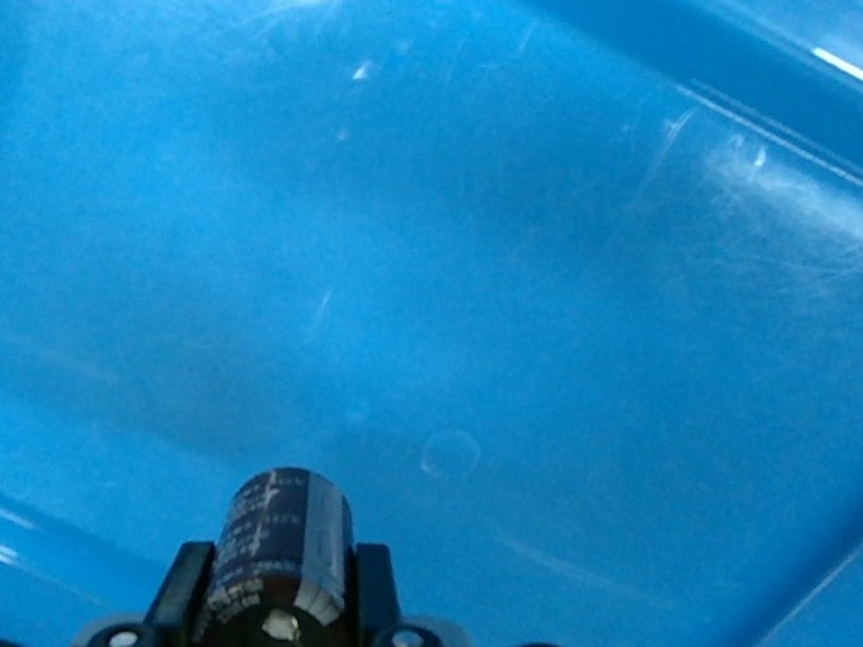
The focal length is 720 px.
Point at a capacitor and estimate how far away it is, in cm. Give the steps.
Pixel: (279, 579)
Edge pixels: (205, 591), (352, 591)
Size in pixels = 352 - 205 = 147 px
Physical size: about 2.6 cm
Distance = focal length * physical size / size in pixels = 720 * 2.6 / 147 = 12.7 cm
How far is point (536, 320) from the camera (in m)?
0.187
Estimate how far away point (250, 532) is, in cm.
13.9
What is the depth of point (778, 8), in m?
0.130
